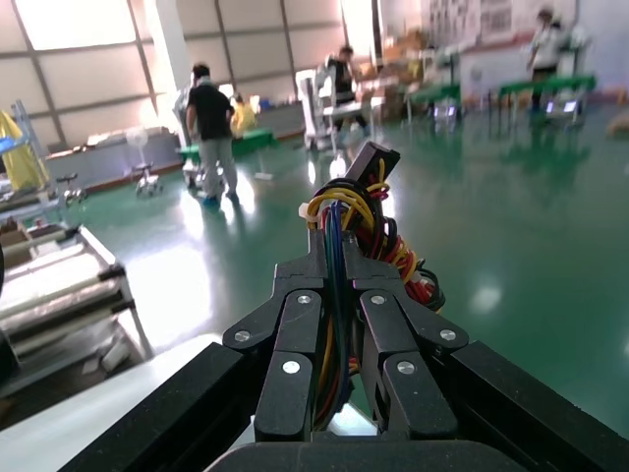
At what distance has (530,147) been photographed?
5.330 metres

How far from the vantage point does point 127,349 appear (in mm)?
1591

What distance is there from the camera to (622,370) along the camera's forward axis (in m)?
1.857

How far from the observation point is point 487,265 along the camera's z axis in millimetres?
2844

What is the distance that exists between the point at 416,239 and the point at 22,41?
5.521 metres

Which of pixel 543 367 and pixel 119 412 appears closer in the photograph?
pixel 119 412

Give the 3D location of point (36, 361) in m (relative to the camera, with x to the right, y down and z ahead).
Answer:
(-1.078, 0.487, 1.623)

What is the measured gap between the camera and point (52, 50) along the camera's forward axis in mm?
5537

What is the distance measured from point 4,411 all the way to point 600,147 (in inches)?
227.63

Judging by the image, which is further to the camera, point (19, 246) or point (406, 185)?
point (406, 185)

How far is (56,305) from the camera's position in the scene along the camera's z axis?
3.916ft

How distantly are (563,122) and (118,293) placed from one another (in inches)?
265.29

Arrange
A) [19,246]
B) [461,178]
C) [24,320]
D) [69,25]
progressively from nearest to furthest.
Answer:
[24,320] → [19,246] → [461,178] → [69,25]

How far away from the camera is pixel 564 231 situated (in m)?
3.122

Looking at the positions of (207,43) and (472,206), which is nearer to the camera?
(472,206)

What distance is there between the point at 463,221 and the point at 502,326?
1448 millimetres

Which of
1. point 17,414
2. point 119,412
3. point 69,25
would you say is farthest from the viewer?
point 69,25

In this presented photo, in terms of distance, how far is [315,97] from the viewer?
639.6 cm

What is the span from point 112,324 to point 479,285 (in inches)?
80.28

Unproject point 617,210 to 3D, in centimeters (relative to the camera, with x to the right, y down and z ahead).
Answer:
(232.8, -19.3, 332.4)

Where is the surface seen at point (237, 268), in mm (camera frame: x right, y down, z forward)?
(-573, 244, 3170)

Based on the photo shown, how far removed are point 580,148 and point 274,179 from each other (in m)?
3.577

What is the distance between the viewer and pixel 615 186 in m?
3.805
